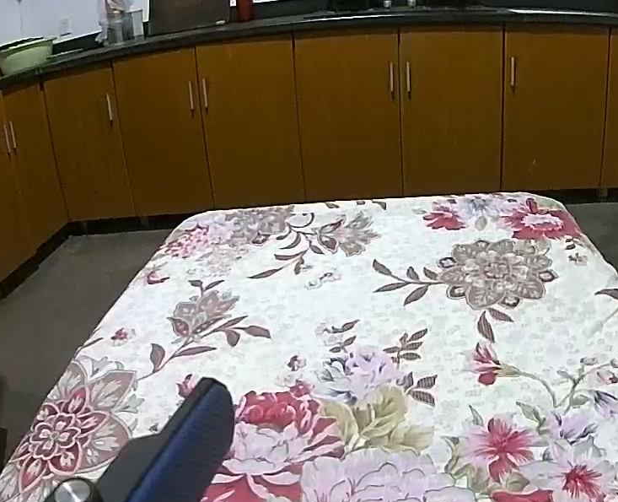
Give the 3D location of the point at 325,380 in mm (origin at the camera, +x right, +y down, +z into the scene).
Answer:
(10, 102, 406)

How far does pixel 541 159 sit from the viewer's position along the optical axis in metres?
1.811

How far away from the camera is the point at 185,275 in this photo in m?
0.614

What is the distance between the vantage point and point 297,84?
5.995 ft

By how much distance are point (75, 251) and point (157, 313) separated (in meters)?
1.756

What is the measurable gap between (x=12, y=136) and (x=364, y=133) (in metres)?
1.413

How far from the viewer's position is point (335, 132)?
74.15 inches

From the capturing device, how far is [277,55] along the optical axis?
70.58 inches

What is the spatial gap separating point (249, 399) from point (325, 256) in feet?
0.800

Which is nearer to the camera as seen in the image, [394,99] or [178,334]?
[178,334]

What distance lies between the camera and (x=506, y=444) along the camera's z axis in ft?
0.991

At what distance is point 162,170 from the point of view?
2.037 meters

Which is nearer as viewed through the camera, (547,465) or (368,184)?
(547,465)

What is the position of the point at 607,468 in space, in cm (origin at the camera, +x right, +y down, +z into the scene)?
(18.2, 14.4, 27.0)

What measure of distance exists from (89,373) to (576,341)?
443 mm

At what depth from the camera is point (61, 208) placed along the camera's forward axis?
213.6 centimetres

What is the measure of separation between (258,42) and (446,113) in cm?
74.2

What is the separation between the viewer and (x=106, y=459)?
0.354 meters

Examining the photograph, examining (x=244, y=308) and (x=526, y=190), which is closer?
(x=244, y=308)

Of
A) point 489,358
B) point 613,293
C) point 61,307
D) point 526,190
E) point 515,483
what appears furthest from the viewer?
point 526,190

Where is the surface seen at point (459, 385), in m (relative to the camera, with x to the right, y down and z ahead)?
(0.108, 0.101, 0.365)

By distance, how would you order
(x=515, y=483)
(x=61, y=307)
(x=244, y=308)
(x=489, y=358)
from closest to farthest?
(x=515, y=483) < (x=489, y=358) < (x=244, y=308) < (x=61, y=307)

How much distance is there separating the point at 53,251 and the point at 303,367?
207.1 cm
